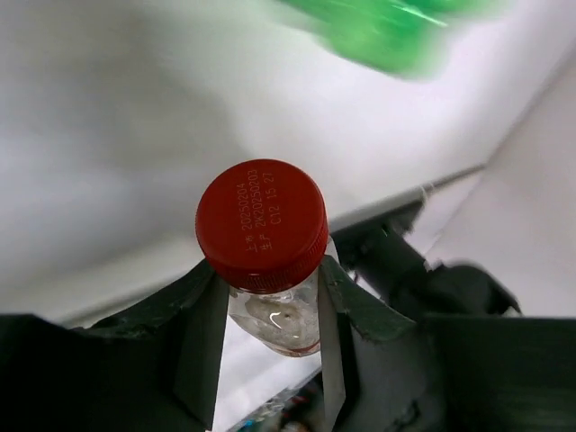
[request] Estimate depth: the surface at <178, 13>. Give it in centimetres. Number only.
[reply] 13.2
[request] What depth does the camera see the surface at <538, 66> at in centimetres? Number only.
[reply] 44.7
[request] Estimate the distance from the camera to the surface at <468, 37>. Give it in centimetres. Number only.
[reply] 28.7
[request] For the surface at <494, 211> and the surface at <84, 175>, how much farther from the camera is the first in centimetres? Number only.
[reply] 42.8
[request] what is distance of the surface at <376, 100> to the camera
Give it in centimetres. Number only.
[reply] 25.8
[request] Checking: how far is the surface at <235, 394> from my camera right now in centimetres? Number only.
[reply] 50.3
